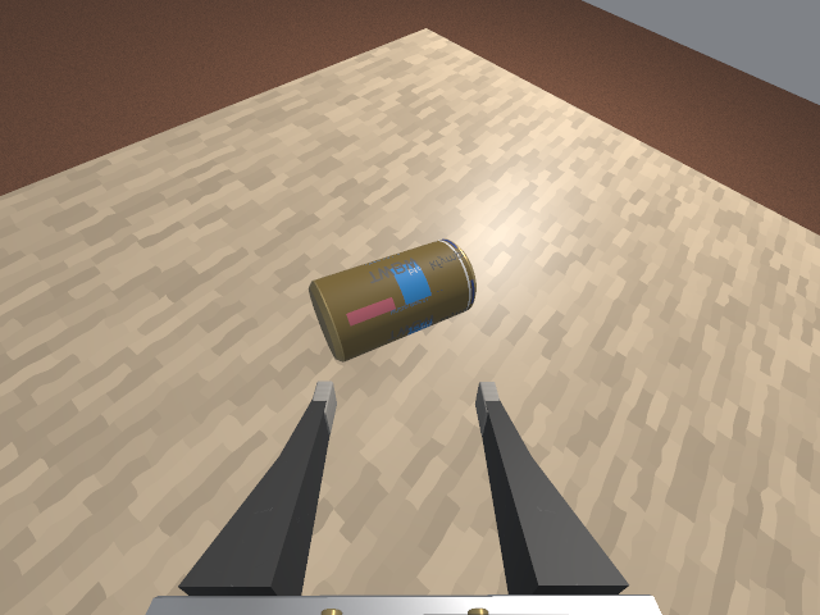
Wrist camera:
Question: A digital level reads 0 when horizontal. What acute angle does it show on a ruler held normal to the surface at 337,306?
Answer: about 76 degrees

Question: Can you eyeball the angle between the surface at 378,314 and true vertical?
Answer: about 49 degrees

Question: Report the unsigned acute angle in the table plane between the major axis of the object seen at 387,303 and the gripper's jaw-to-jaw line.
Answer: about 27 degrees

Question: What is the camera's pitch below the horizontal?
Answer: about 59 degrees

